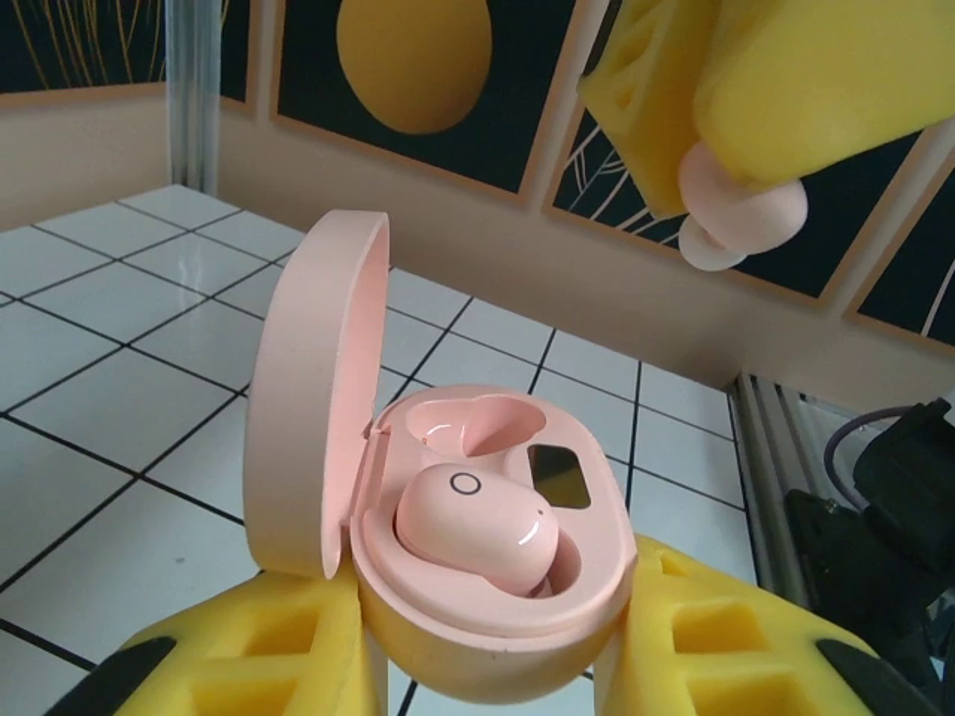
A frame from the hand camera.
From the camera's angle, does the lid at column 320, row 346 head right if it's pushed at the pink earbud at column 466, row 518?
yes
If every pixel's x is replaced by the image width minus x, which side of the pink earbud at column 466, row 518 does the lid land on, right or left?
right
